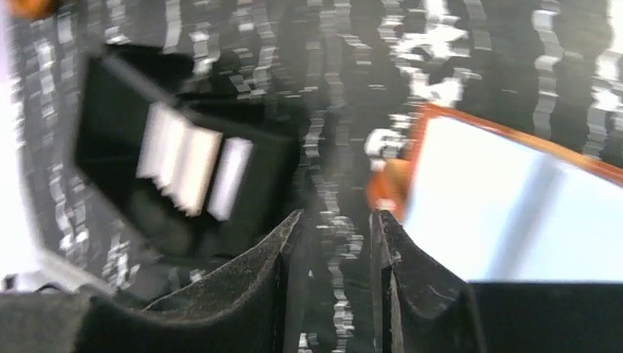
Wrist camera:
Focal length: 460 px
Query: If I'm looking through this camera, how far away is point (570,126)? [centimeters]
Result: 22.5
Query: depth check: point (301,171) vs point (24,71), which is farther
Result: point (24,71)
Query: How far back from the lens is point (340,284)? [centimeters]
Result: 34.0
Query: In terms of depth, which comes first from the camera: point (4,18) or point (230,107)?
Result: point (230,107)
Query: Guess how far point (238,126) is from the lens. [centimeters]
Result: 30.9
